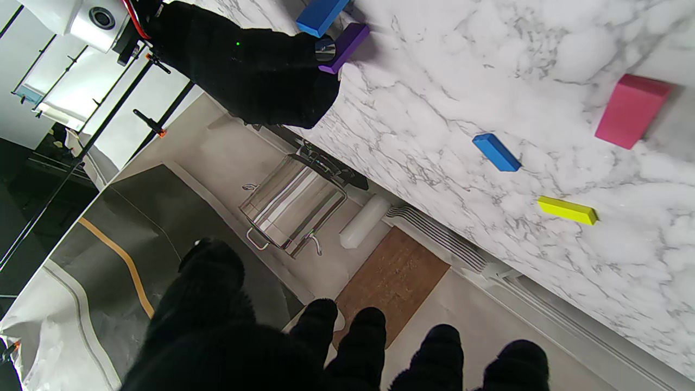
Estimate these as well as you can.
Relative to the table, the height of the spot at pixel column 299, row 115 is 3 inches.
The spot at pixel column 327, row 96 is 2 inches above the table.
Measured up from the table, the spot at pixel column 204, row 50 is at 4 inches.
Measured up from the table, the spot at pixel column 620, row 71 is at 0 inches.
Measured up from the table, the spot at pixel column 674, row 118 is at 0 inches.
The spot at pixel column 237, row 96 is 4 inches above the table.
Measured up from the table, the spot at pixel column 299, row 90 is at 3 inches.
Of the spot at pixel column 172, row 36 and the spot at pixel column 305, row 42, the spot at pixel column 305, row 42 is lower.
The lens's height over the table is 5 inches.
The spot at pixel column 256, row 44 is 3 inches above the table.
